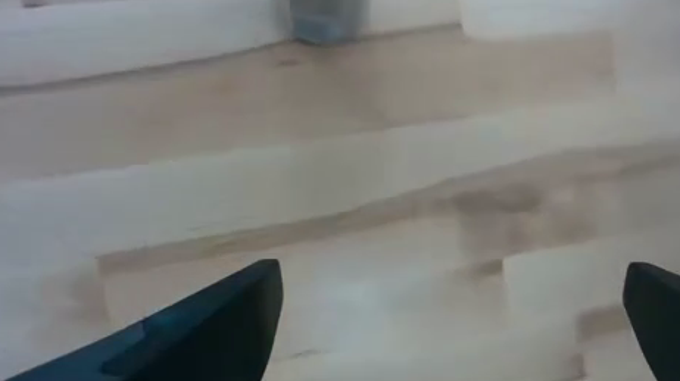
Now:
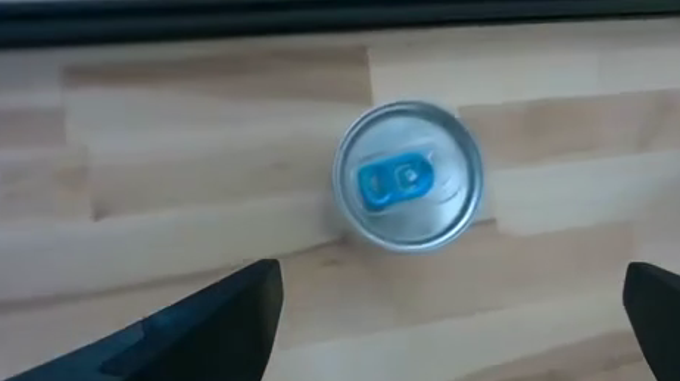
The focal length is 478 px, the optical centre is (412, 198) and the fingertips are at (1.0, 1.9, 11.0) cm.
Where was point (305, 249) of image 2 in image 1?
[256, 47]
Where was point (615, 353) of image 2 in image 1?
[591, 170]
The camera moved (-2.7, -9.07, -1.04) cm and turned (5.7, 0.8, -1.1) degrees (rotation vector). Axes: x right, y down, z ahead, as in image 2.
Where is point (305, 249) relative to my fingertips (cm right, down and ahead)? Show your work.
Match in image 1: (256, 47)
Lens distortion: small
With the camera's turn undone = (256, 47) rotated by (-5.7, -0.8, 1.1) degrees = (255, 94)
Disparity in y = 94 - 249 = -155 px
Pixels from centre = 94 - 198 = -104 px
Depth = (focal length * move down - pixels from centre * move ahead) / disparity = (478 * (-9.07) - (-104) * (-1.04)) / (-155) = (-4335.46 - 108.16) / (-155) = -4443.62 / (-155) = 28.7 cm
Right of the camera = (x - centre x) * depth / focal length = (305 - 412) * 28.7 / 478 = -6.4 cm
Down from the camera = (y - centre y) * depth / focal length = (249 - 198) * 28.7 / 478 = 3.1 cm
From the fingertips = (right, down, depth) - fingertips = (-6.4, 3.1, 28.7) - (1.0, 1.9, 11.0) = (-7.4, 1.2, 17.7) cm
Between the fingers? no
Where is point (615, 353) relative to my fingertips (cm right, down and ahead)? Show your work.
Match in image 1: (591, 170)
Lens distortion: small
With the camera's turn undone = (591, 170) rotated by (-5.7, -0.8, 1.1) degrees = (583, 221)
Disparity in y = 221 - 353 = -132 px
Pixels from centre = 221 - 198 = 23 px
Depth = (focal length * move down - pixels from centre * move ahead) / disparity = (478 * (-9.07) - 23 * (-1.04)) / (-132) = (-4335.46 - (-23.92)) / (-132) = -4311.54 / (-132) = 32.7 cm
Right of the camera: about 14.1 cm
Down from the camera: about 10.7 cm
From the fingertips = (right, down, depth) - fingertips = (14.1, 10.7, 32.7) - (1.0, 1.9, 11.0) = (13.1, 8.8, 21.7) cm
Between the fingers? no
